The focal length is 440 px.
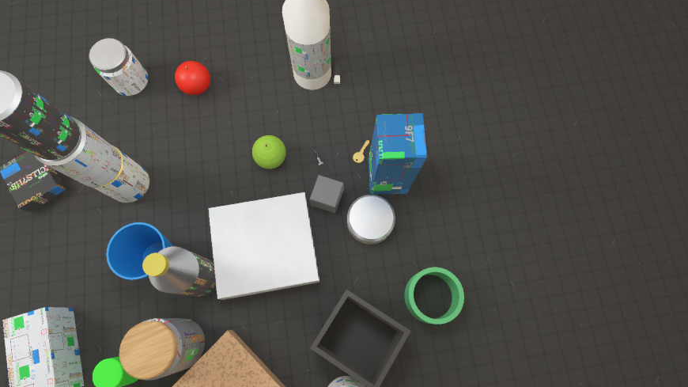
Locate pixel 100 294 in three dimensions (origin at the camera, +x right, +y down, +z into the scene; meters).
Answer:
(-0.421, 0.174, 0.759)

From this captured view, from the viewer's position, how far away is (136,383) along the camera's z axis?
0.721m

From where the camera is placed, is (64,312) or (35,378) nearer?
(35,378)

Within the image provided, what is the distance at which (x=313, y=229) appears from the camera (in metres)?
0.794

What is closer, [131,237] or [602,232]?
[131,237]

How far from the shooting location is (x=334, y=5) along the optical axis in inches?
36.42

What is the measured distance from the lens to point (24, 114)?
497 millimetres

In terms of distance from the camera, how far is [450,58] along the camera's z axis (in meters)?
0.894

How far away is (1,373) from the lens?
2.370 feet

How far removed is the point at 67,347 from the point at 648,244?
1.016 m

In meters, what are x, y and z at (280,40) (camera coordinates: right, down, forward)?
(-0.131, -0.314, 0.900)

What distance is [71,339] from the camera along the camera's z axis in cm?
72.2

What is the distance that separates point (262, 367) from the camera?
0.701m

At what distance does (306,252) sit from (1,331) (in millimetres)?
530

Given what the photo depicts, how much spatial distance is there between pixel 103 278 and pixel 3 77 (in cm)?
39.3

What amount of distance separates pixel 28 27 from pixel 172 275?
2.237ft

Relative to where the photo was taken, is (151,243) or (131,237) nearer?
(131,237)
